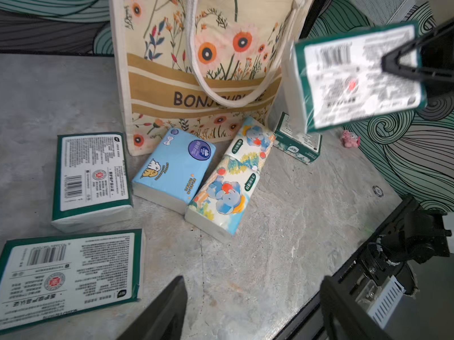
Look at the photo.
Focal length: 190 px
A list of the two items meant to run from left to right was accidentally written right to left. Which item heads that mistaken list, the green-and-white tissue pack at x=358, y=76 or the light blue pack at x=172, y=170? the green-and-white tissue pack
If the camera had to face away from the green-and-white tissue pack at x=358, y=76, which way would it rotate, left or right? left
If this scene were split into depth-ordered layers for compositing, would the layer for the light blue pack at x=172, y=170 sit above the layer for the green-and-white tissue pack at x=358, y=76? no
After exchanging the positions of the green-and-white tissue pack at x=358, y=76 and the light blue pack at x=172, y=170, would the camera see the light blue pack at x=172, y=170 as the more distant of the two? no
